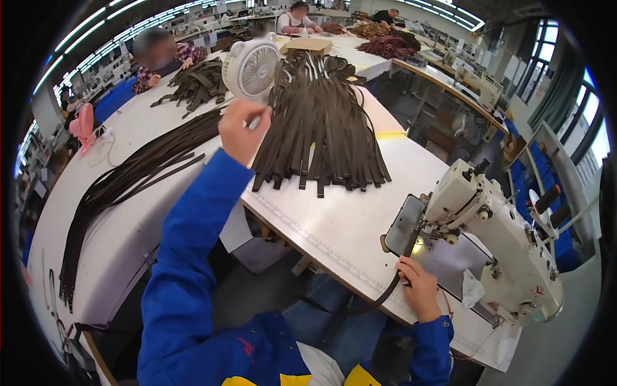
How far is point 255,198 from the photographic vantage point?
1.467ft

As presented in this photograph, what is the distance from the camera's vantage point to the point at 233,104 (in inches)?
9.44

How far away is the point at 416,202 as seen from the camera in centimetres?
48.5

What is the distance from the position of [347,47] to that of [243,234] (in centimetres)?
167.1

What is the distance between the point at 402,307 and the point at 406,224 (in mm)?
202

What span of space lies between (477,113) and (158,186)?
89.96 inches

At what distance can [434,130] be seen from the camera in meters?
1.810

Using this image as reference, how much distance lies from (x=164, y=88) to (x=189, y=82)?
1.441ft

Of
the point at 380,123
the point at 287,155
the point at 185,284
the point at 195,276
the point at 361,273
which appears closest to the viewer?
the point at 185,284

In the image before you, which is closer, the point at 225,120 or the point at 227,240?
the point at 225,120

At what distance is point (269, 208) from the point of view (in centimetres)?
44.0

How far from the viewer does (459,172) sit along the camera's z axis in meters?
0.256

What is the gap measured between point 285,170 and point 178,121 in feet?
1.853

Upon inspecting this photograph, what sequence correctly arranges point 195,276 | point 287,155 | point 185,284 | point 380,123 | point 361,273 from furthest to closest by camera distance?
point 380,123, point 287,155, point 361,273, point 195,276, point 185,284

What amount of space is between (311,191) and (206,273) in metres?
0.297

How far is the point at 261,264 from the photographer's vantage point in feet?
3.129

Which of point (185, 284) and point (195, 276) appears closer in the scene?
point (185, 284)

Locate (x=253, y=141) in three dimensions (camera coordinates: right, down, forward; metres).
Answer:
(-0.094, -0.091, 0.278)

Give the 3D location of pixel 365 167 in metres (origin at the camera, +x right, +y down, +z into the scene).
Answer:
(0.129, -0.088, 0.492)

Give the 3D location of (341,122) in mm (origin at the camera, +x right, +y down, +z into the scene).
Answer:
(79, -245, 569)

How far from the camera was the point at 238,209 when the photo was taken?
0.697 m

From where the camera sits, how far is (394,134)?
0.607 m
